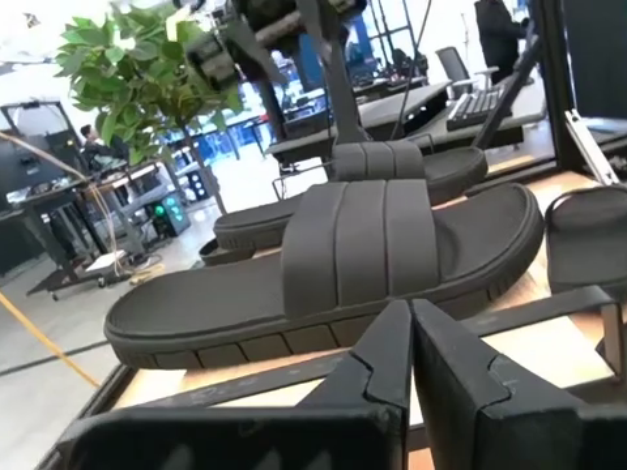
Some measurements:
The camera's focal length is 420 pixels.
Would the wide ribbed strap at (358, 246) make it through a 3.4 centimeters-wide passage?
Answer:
No.
